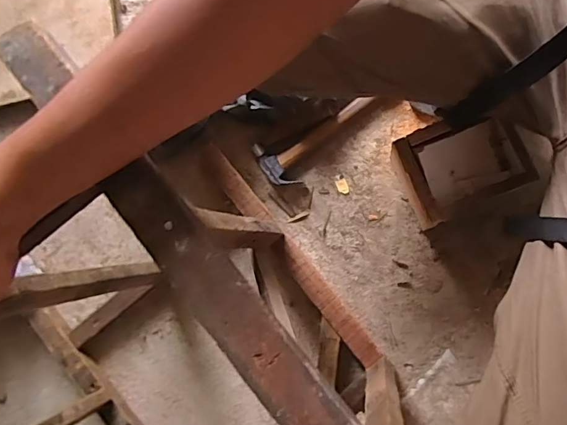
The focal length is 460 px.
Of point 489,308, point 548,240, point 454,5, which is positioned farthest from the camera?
point 489,308

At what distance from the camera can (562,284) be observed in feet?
1.329

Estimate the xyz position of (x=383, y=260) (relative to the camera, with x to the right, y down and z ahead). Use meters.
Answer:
(0.152, 0.070, 0.675)

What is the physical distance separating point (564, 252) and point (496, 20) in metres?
0.228

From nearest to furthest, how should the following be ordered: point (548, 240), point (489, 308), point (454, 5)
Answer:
point (454, 5) < point (548, 240) < point (489, 308)

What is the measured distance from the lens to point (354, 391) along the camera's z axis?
63.6 cm

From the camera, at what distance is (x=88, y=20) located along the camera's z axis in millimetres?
760

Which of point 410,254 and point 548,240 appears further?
point 410,254

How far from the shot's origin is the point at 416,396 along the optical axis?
64.8 cm

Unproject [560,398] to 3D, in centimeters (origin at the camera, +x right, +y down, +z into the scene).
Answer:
(24.4, 16.3, 39.1)

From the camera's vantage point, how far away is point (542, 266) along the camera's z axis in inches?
16.87

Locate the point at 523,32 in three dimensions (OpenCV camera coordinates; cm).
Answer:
(21.9, -16.3, 37.2)

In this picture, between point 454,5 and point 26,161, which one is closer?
point 26,161

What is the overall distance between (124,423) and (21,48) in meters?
0.543

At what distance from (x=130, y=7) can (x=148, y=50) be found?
61.1 centimetres

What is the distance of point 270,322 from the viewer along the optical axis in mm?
303

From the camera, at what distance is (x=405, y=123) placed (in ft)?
2.234

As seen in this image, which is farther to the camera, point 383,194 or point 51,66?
point 383,194

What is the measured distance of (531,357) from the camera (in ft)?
1.373

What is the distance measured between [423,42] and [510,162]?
0.278 m

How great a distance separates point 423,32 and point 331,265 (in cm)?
38.9

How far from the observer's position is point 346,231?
69.0cm

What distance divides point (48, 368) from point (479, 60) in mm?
704
